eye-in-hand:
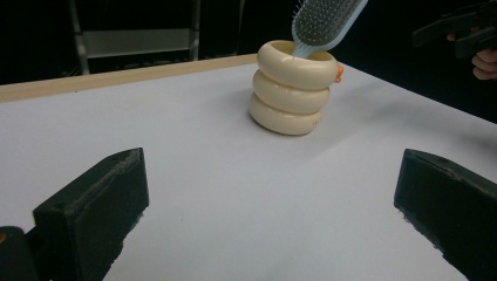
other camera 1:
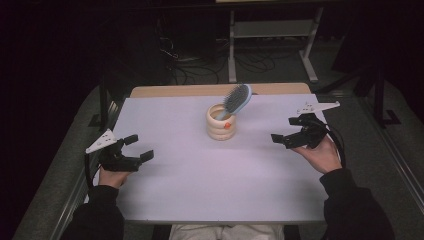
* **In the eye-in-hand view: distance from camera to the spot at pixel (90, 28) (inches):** 55.9
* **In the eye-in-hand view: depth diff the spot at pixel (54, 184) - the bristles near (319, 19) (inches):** -3.6
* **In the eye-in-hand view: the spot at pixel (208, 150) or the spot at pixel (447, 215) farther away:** spot at pixel (208, 150)
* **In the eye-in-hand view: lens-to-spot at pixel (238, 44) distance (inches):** 81.3
